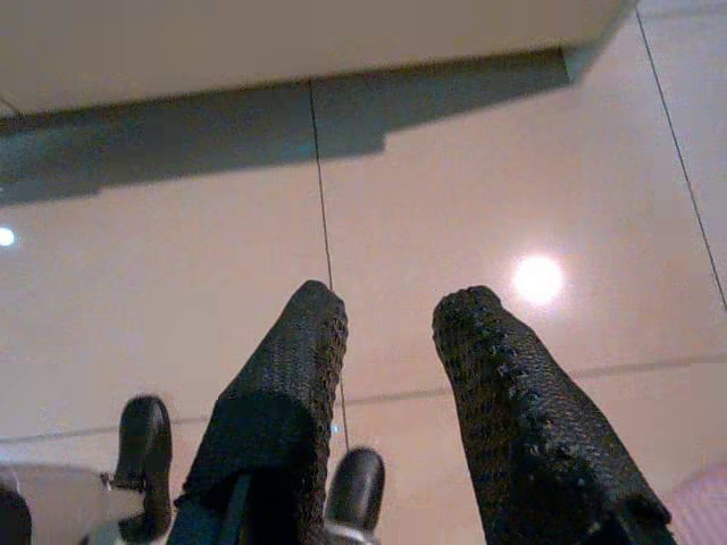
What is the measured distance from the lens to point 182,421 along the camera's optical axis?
2.087 feet

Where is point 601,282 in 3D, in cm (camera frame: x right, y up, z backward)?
(34.6, -2.1, -66.5)

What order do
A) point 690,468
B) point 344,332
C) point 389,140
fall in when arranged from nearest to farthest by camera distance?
point 344,332
point 690,468
point 389,140

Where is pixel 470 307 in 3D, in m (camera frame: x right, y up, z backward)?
(0.021, -0.008, -0.088)

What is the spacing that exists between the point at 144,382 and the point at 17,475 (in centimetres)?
28.3

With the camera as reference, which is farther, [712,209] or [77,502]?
[712,209]

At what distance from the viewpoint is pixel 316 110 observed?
75.4 centimetres

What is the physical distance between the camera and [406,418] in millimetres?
630

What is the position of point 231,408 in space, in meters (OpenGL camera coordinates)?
(-0.018, -0.020, -0.063)

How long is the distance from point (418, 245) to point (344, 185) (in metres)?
0.15

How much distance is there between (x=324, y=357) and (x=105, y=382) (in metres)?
0.70

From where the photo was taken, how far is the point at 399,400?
2.086 feet

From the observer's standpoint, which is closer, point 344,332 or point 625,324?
point 344,332

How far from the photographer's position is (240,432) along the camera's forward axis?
6.0cm

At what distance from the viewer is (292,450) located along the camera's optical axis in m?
0.06

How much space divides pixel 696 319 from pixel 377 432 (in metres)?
0.48

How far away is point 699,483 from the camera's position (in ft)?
1.87

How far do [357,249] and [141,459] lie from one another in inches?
16.00

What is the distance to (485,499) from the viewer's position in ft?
0.24

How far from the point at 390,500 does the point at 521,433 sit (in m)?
0.62

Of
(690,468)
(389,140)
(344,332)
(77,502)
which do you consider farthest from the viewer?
(389,140)

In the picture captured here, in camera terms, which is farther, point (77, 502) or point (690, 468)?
point (690, 468)

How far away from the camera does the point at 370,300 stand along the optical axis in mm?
673
